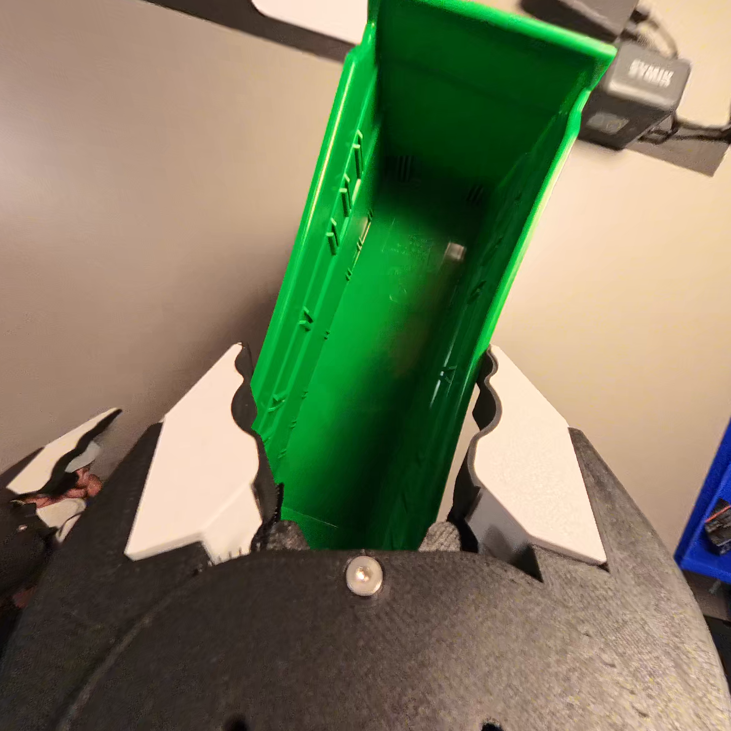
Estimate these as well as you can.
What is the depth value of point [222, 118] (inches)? Around 13.2 in.
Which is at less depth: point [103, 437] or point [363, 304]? Point [363, 304].
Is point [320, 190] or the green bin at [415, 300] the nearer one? Point [320, 190].
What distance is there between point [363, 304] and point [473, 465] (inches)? Around 6.2 in.
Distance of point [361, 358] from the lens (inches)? Around 8.4 in.
